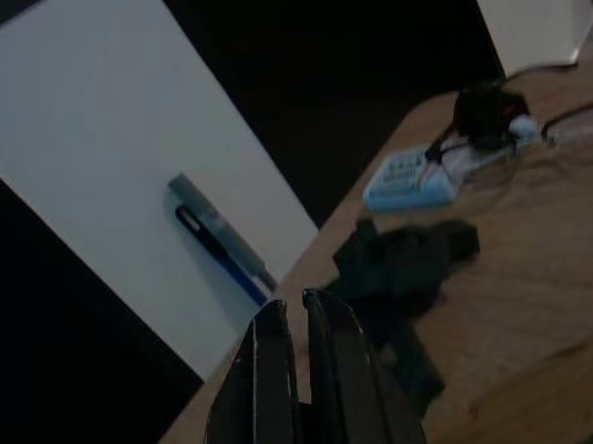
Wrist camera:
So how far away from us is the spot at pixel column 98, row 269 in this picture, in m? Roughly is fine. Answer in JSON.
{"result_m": 0.65}
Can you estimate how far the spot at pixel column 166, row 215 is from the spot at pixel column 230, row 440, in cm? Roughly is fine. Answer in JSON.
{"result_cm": 68}
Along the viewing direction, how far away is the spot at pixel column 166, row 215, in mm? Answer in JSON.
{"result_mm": 721}
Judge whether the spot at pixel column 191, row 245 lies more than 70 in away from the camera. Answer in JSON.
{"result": false}
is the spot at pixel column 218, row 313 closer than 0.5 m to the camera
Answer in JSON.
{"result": false}
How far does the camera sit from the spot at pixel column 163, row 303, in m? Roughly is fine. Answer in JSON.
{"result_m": 0.71}
